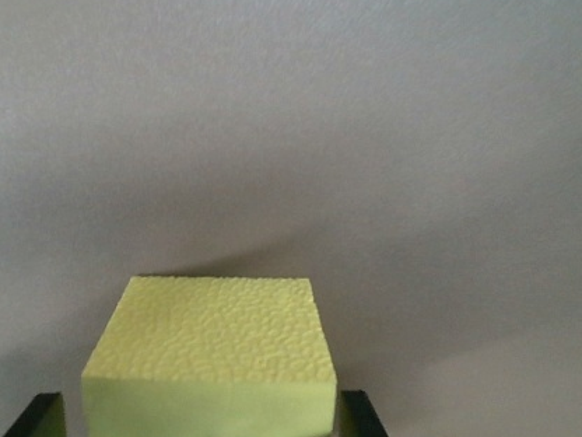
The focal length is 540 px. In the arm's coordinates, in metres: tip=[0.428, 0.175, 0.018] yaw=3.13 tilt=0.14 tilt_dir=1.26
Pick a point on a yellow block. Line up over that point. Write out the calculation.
Yellow block: at (209, 432)
Going straight down, the gripper lands at: (202, 405)
Gap right in the picture ≈ 0.005 m
Gap up in the picture ≈ 0.015 m, ignoring height (the point only appears below the landing spot because of the viewpoint)
Picture right, in the arm's axes = (cos(yaw), sin(yaw)) = (cos(3.13), sin(3.13)) = (-1.000, 0.012)
Picture up, in the arm's axes = (-sin(yaw), cos(yaw)) = (-0.012, -1.000)
Move = gap right × picture right + gap up × picture up = 0.005 × (-1.000, 0.012) + 0.015 × (-0.012, -1.000) = (-0.005, -0.015) m
New position = tip + move = (0.428, 0.175) + (-0.005, -0.015) = (0.423, 0.160) m
Length of the move = √((-0.005)² + (-0.015)²) = 0.016 m
Already lined up (within 0.02 m)? 0.016 < 0.02, so yes
